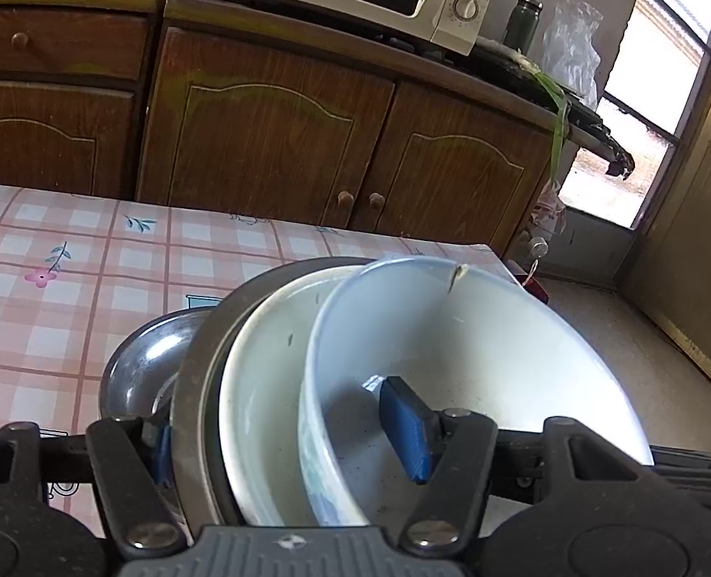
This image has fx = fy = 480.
By what amount is the doorway seen at column 648, row 92 deeper than the small steel bowl seen at column 145, row 359 in cm? -> 132.0 centimetres.
how far apart the doorway seen at column 648, row 92 and the spot at column 611, row 88
I need it in cm. -> 26.3 centimetres.
Judging from the image, how far is the small steel bowl seen at column 145, row 359 from the spot at column 180, row 266 in cm? -> 16.0 centimetres.
Find the distance between the spot at column 6, row 417 and the chipped pale blue bowl seen at column 477, row 347. I need it in cm. -> 30.5 centimetres.
How far off is the metal plate seen at column 196, row 392 from whoever took this picture in cm? -> 10.8 centimetres.
